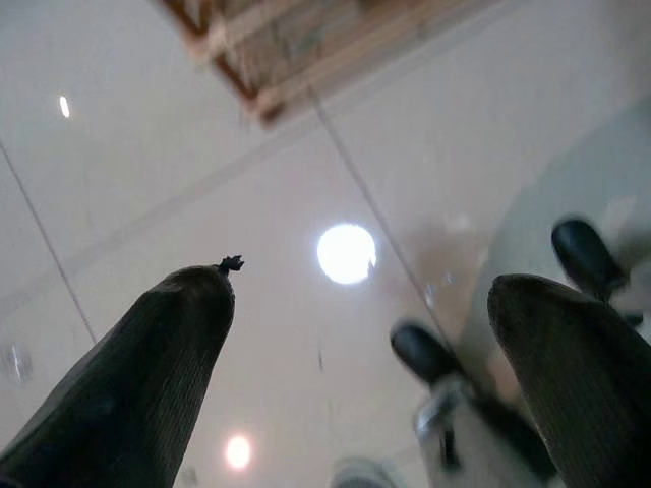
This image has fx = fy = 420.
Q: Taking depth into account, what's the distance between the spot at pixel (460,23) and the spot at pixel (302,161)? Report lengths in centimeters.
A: roughly 33.4 centimeters
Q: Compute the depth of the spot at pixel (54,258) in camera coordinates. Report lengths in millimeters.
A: That's 810 millimeters.
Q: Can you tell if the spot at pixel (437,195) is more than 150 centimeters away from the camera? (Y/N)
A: N
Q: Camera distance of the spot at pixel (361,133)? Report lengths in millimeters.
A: Depth: 691 millimeters.
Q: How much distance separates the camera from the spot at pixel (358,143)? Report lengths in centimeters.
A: Approximately 69.3 centimeters.
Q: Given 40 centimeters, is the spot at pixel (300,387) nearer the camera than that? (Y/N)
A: N
